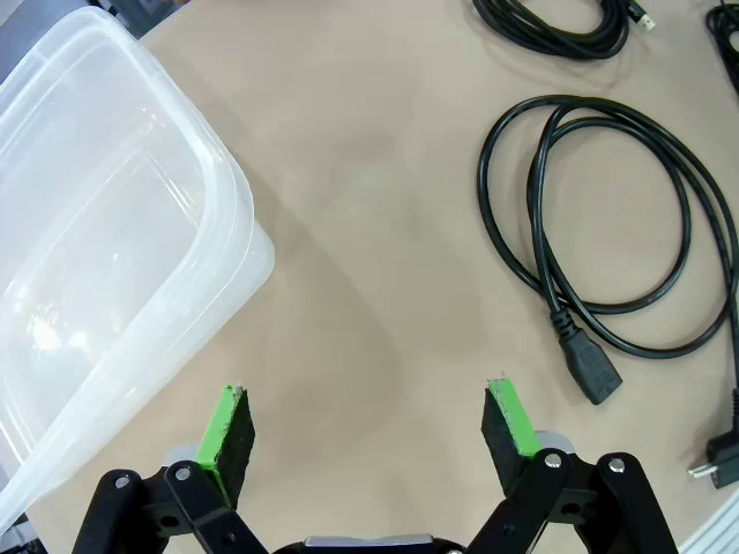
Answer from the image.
| range offset the spot at (637,454) behind the spot at (139,69) | 6.4 centimetres |
| farthest of the spot at (670,361) and the spot at (42,421) | The spot at (42,421) |
| the spot at (296,468) z-depth | 24.0 centimetres |
| the spot at (491,219) depth estimate | 23.8 centimetres |
